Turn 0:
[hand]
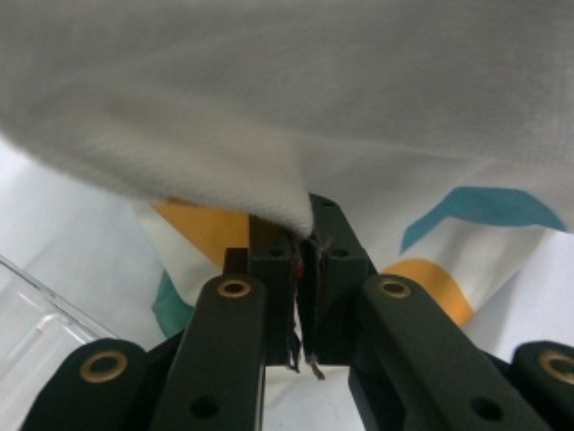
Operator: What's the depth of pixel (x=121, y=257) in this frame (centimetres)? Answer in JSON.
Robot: {"estimate_cm": 21.8}
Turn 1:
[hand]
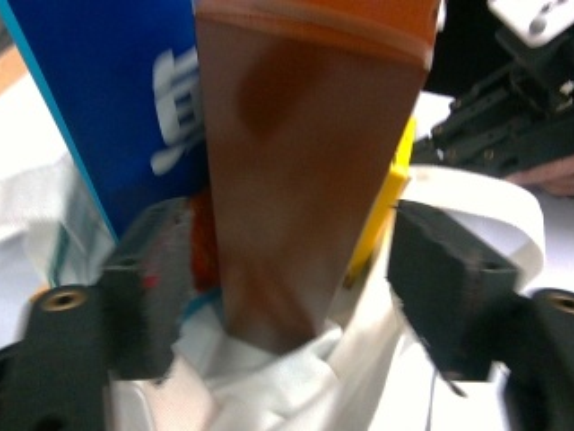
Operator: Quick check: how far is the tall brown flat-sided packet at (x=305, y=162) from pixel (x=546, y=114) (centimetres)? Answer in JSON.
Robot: {"estimate_cm": 19.1}
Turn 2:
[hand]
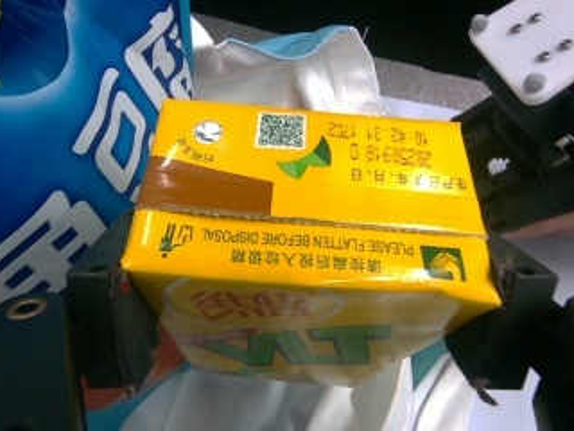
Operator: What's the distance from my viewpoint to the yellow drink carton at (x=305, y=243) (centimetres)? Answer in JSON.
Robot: {"estimate_cm": 6.0}
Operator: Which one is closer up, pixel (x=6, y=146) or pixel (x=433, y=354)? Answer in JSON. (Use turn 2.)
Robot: {"estimate": "pixel (x=6, y=146)"}
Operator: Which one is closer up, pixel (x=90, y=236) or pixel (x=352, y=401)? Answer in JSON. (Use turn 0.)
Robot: {"estimate": "pixel (x=352, y=401)"}
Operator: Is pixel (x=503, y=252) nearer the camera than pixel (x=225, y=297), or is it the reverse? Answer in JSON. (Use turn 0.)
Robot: {"estimate": "pixel (x=225, y=297)"}
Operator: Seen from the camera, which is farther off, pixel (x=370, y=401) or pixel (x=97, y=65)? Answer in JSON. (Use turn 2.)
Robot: {"estimate": "pixel (x=370, y=401)"}
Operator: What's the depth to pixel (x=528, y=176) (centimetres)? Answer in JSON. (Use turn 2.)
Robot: {"estimate_cm": 19.6}
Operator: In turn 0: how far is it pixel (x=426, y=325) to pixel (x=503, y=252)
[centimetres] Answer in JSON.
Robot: {"estimate_cm": 16.1}
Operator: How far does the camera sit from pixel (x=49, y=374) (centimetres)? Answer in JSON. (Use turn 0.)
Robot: {"estimate_cm": 18.3}
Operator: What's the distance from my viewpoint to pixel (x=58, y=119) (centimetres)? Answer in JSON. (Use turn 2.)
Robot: {"estimate_cm": 8.6}
